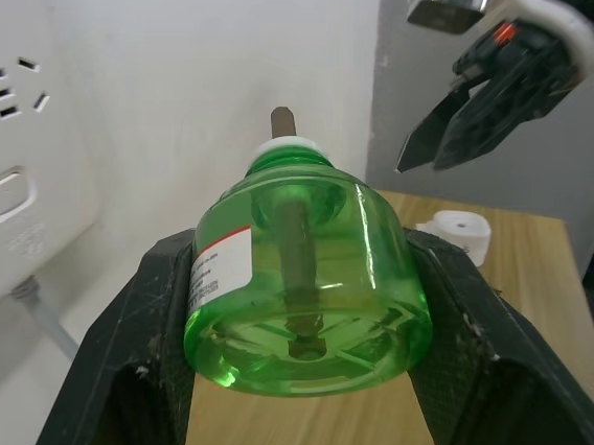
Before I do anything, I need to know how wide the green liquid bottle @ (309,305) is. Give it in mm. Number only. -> 39
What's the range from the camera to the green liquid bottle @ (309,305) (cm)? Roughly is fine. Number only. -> 6
